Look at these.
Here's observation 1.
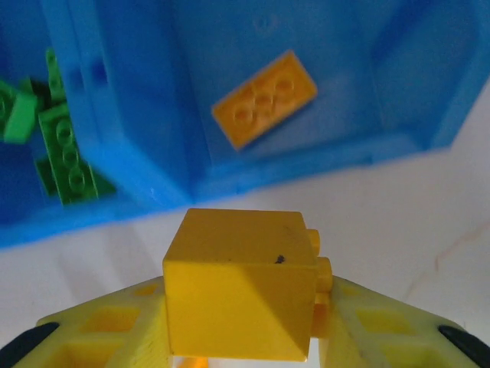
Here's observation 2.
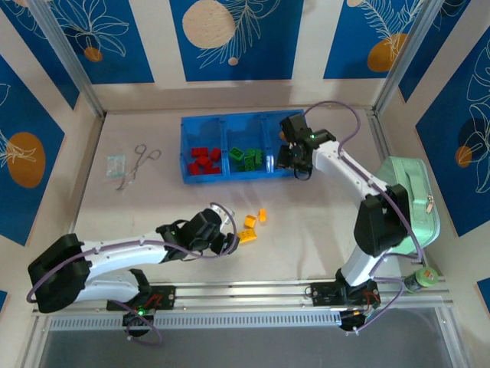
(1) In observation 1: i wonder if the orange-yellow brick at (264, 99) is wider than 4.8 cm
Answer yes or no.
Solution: no
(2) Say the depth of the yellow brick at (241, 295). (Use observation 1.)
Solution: Depth: 8 cm.
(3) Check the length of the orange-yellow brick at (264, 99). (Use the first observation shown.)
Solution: About 7 cm.
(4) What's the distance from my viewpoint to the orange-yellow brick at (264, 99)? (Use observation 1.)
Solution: Its depth is about 20 cm.
